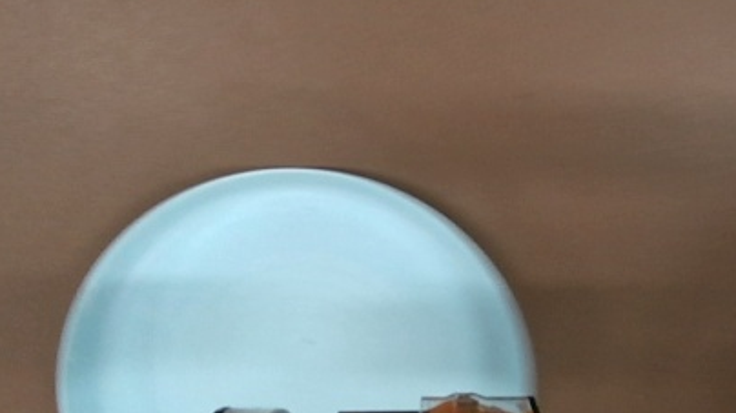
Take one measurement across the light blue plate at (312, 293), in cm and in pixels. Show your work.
Real size ≈ 17.2 cm
Edges: (58, 373), (483, 256)
Apparent size = √((483 - 58)² + (373 - 256)²) = 441 px
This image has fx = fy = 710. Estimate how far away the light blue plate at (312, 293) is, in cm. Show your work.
Distance from the camera = focal length · real size / apparent size = 710 · 17.2 / 441 = 27.7 cm
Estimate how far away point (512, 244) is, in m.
0.296
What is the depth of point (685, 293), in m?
0.304
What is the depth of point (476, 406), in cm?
15.7
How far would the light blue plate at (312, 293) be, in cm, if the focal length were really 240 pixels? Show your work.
Distance from the camera = focal length · real size / apparent size = 240 · 17.2 / 441 = 9.4 cm
